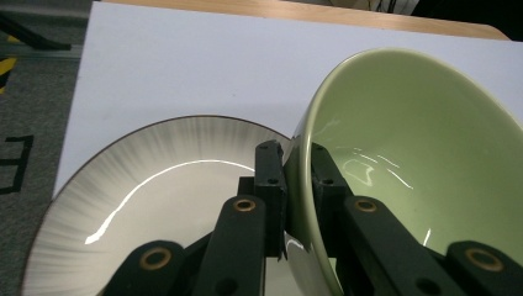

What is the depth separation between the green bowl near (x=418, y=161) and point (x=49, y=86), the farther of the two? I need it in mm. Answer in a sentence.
Taking the green bowl near (x=418, y=161) as the reference, point (x=49, y=86) is farther away by 790mm.

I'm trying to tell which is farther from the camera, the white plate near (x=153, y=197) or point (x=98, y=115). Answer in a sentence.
Between the white plate near (x=153, y=197) and point (x=98, y=115), the greater distance from the camera belongs to point (x=98, y=115).

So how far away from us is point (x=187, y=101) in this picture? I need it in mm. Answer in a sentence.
Measured from the camera, point (x=187, y=101) is 244mm away.

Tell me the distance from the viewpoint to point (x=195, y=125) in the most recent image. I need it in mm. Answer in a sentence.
The photo places point (x=195, y=125) in the most recent image at a depth of 198mm.

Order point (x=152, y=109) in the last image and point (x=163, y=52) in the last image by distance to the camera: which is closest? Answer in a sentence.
Looking at point (x=152, y=109) in the last image and point (x=163, y=52) in the last image, the camera sits closer to point (x=152, y=109) in the last image.

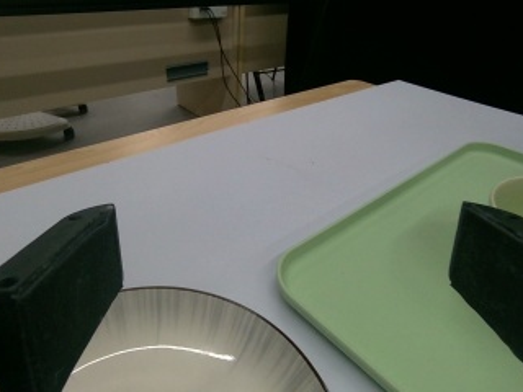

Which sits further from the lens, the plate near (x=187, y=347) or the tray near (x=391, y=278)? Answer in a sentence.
Of the tray near (x=391, y=278) and the plate near (x=187, y=347), the camera is farther from the tray.

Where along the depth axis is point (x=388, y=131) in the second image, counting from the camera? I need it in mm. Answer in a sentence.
From the look of it, point (x=388, y=131) in the second image is 499mm from the camera.

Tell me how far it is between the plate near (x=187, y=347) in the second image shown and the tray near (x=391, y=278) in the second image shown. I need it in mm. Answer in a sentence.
The 3D distance between the plate near (x=187, y=347) in the second image shown and the tray near (x=391, y=278) in the second image shown comes to 154mm.

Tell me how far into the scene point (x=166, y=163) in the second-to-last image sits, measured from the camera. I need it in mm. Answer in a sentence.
Point (x=166, y=163) in the second-to-last image is at a depth of 194mm.

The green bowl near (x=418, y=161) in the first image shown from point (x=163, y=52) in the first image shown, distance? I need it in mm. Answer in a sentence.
distance from the green bowl near (x=418, y=161) in the first image shown to point (x=163, y=52) in the first image shown is roughly 251mm

